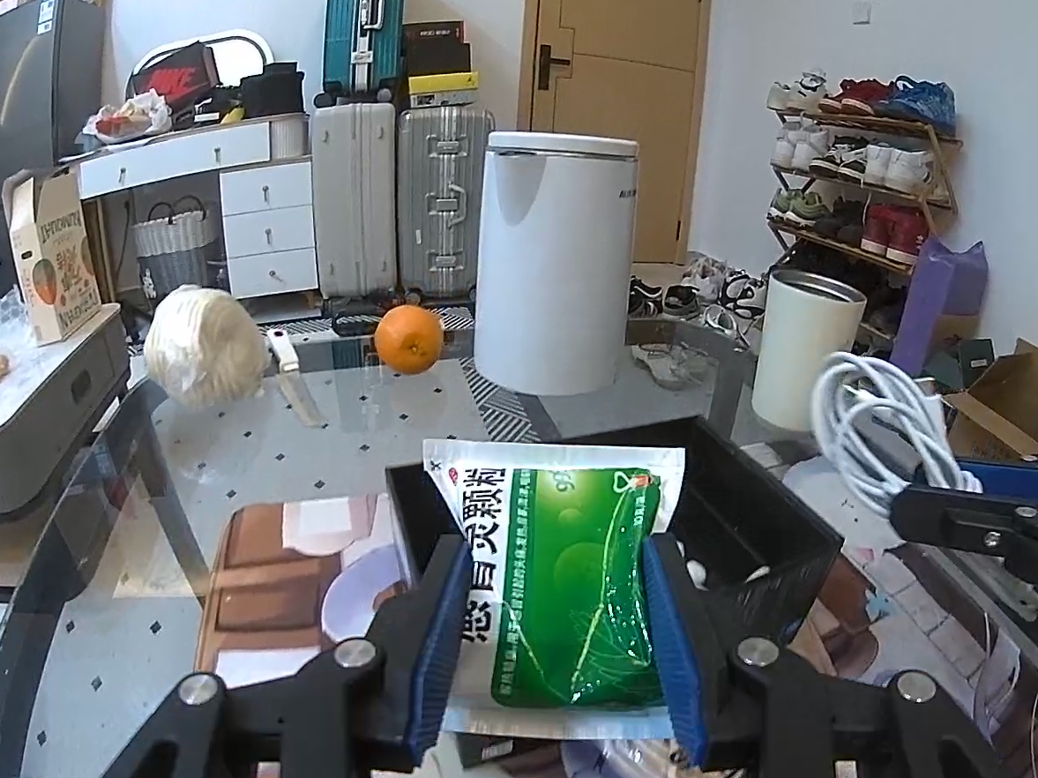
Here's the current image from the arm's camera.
* **the white bin at (559, 198) width estimate (m):** 0.133
